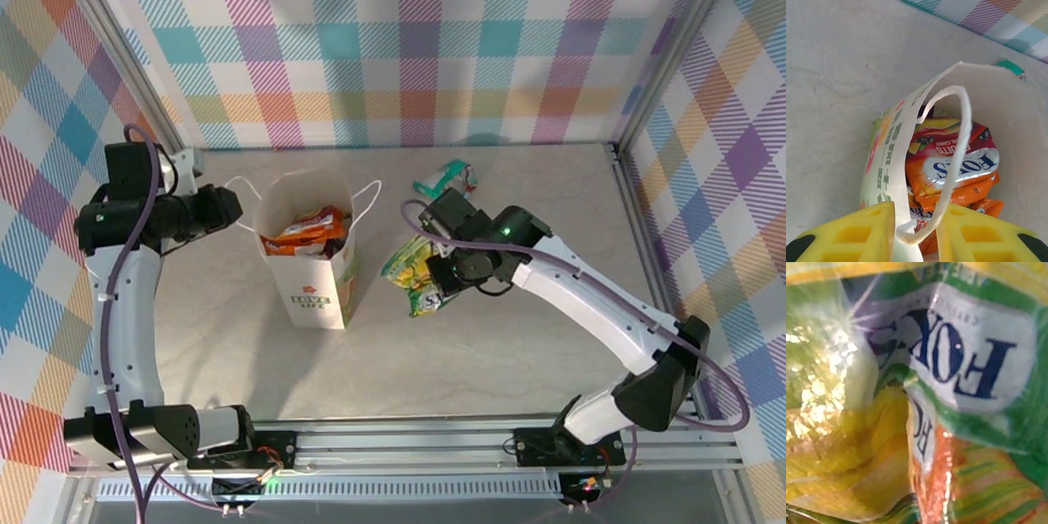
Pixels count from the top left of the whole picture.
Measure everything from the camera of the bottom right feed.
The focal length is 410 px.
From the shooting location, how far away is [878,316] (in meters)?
0.059

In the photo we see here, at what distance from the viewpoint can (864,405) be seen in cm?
6.6

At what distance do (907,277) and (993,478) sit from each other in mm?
29

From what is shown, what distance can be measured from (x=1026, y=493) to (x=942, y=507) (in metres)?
0.012

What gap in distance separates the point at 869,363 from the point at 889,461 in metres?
0.022

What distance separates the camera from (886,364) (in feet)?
0.207

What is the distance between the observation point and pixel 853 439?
6.9cm

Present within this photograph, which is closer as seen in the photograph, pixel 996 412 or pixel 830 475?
pixel 996 412

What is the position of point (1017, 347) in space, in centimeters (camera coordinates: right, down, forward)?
(1.3, -0.6, 5.2)

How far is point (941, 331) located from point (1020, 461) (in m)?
0.020

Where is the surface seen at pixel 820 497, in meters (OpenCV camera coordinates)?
(-0.018, 0.020, 0.081)

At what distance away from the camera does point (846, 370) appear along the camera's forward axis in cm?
6.3

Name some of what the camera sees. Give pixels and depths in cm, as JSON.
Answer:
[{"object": "green-yellow packet", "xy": [891, 365], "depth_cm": 6.3}]

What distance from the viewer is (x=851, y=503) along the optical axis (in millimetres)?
81

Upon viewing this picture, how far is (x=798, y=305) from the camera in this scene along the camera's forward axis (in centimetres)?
6.4

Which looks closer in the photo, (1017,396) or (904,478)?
(1017,396)

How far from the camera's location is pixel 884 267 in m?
0.057

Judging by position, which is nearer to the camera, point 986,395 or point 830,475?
point 986,395
